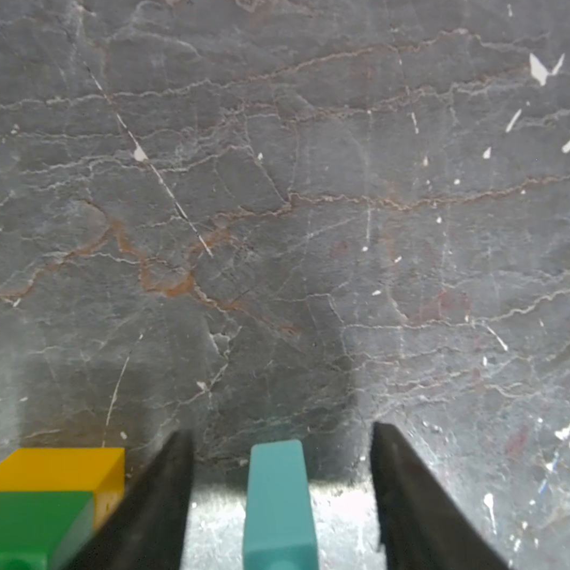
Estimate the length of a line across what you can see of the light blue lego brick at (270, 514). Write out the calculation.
Physical size ≈ 1.5 cm
Edge pixels: (245, 516), (312, 511)
Size in pixels = √((312 - 245)² + (516 - 511)²) = 67 px
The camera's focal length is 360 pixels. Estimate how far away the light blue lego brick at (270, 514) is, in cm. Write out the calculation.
Distance = focal length × physical size / size in pixels = 360 × 1.5 / 67 = 8.1 cm
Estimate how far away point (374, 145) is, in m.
0.112
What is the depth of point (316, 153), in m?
0.111
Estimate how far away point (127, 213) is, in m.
0.108
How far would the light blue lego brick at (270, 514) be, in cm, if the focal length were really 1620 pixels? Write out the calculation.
Distance = focal length × physical size / size in pixels = 1620 × 1.5 / 67 = 36.3 cm
